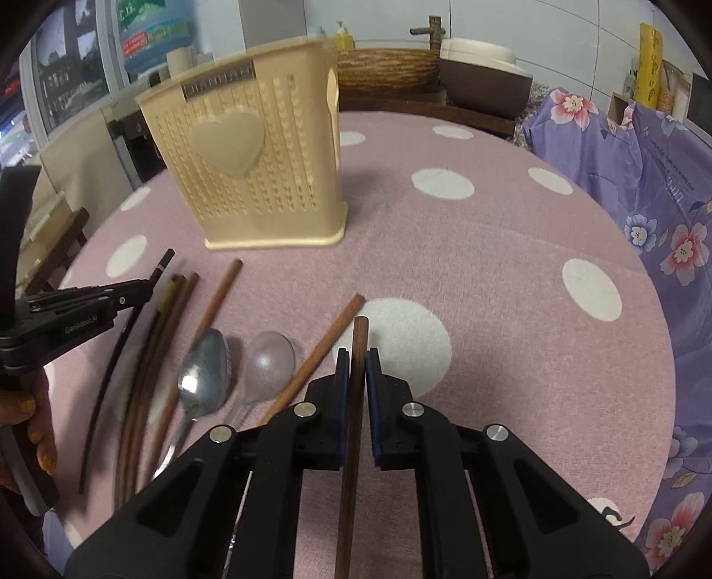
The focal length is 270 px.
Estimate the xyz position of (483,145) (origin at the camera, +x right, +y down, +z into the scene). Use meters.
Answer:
(0.198, -0.222, 0.354)

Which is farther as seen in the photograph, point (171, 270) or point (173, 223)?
point (173, 223)

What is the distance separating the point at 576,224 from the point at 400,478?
11.78 inches

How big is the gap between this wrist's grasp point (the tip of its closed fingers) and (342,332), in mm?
40

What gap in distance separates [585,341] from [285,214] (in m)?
0.244

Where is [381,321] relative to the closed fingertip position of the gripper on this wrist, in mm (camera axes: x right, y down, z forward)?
(14, -15, 41)

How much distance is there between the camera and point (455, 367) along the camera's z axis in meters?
0.146

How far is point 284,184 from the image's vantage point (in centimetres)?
17.6

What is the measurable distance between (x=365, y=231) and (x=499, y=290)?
0.387 ft

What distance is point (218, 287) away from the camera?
7.80 inches

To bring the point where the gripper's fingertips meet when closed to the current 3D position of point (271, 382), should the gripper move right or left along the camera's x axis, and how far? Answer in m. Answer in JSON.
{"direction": "left", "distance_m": 0.048}

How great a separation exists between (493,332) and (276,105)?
0.627ft

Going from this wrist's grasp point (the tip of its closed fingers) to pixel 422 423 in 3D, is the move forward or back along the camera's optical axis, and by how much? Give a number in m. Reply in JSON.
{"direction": "back", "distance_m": 0.061}

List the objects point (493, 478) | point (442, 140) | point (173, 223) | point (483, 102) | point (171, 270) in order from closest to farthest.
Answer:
1. point (493, 478)
2. point (171, 270)
3. point (173, 223)
4. point (442, 140)
5. point (483, 102)

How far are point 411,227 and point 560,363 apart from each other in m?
0.160

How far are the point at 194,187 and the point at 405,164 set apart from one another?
0.239m

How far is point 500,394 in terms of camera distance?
0.132m

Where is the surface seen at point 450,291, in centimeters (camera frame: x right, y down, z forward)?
(6.4, 0.3, 18.1)

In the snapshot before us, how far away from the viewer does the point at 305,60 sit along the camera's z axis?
10.7cm

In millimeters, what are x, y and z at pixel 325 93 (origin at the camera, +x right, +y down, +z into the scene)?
(-18, -112, 129)

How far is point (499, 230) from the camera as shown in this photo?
0.221 metres

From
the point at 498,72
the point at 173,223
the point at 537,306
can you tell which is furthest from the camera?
the point at 498,72

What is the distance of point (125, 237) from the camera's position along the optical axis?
270mm

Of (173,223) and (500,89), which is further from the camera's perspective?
(500,89)

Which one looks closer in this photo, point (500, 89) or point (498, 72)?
point (498, 72)

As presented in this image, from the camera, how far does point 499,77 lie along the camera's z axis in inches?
15.73

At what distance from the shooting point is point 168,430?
124 mm
